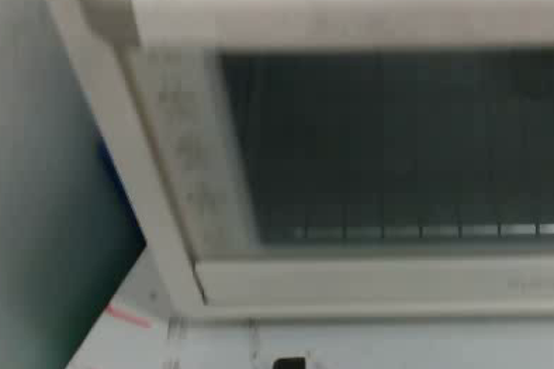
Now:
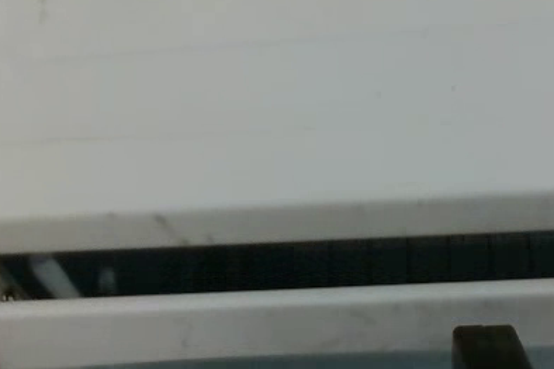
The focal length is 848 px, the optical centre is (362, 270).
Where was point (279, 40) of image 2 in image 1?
out of view
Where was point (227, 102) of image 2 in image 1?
out of view
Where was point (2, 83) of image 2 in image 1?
out of view
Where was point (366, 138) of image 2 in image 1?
out of view
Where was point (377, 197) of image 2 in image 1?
out of view
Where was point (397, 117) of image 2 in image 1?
out of view
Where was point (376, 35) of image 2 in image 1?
out of view
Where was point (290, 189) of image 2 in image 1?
out of view
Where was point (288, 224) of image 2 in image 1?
out of view
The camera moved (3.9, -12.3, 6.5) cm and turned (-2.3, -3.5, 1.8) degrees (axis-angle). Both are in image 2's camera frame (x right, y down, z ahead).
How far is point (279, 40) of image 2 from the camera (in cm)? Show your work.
Match in image 1: out of view, so can't triangulate
Depth by eye ~ 21.8 cm
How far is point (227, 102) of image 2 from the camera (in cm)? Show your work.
Match in image 1: out of view, so can't triangulate
Depth by eye ~ 20.8 cm
